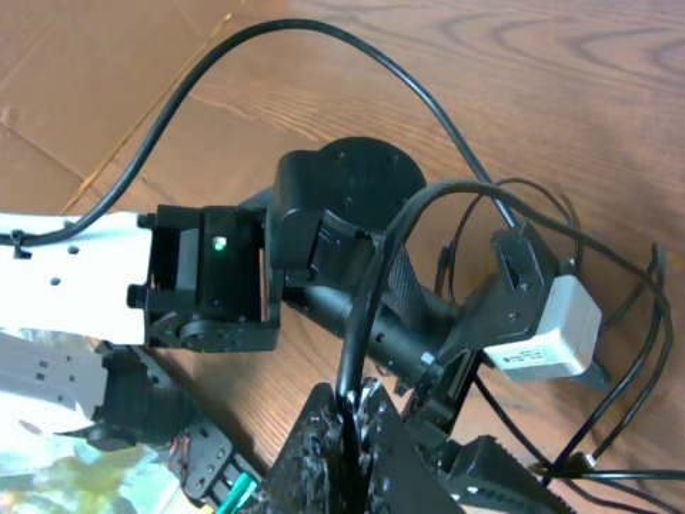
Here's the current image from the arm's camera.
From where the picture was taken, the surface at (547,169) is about 52 centimeters away.
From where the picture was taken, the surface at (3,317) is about 22 centimeters away.
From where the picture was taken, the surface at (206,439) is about 52 centimeters away.
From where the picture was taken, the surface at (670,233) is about 44 centimeters away.
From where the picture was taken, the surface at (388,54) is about 71 centimeters away.
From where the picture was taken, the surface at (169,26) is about 91 centimeters away.
